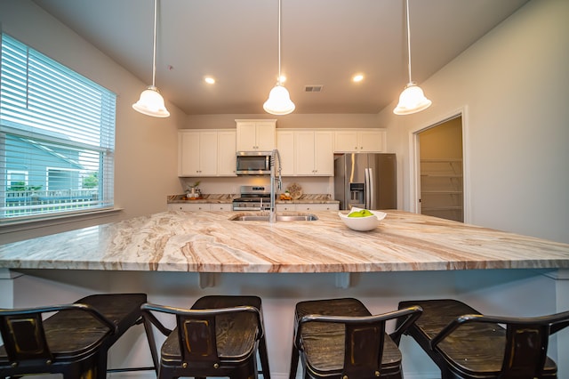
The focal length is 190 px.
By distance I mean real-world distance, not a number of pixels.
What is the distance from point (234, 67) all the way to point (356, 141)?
2429 mm

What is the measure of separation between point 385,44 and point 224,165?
295cm

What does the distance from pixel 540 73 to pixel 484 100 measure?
416 millimetres

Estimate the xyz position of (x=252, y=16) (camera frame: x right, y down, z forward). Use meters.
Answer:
(-0.28, -1.55, 1.72)

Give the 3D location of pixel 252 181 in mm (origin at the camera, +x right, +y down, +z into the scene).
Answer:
(-666, -155, 3932)

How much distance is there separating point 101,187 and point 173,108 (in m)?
1.88

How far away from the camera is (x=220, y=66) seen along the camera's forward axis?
240 centimetres

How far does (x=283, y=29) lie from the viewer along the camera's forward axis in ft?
6.05

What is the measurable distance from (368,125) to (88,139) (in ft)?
14.2

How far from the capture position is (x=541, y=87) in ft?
4.94

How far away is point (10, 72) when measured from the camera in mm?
1497

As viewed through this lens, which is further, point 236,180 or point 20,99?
point 236,180

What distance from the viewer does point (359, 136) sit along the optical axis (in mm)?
3656

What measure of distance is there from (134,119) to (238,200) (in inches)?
74.6

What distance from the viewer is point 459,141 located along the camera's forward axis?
370 centimetres

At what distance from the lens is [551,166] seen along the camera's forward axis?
4.80 ft

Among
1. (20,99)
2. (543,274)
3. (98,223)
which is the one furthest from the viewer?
(98,223)

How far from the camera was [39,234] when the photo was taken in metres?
1.66

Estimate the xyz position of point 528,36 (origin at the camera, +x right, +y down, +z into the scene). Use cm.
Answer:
(202, -127, 158)

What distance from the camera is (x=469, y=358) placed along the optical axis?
0.64 metres

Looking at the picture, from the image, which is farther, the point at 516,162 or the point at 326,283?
the point at 516,162

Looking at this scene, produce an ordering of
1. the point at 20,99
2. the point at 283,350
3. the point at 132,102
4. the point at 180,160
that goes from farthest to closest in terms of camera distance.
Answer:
the point at 180,160, the point at 132,102, the point at 20,99, the point at 283,350

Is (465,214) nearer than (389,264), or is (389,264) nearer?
(389,264)
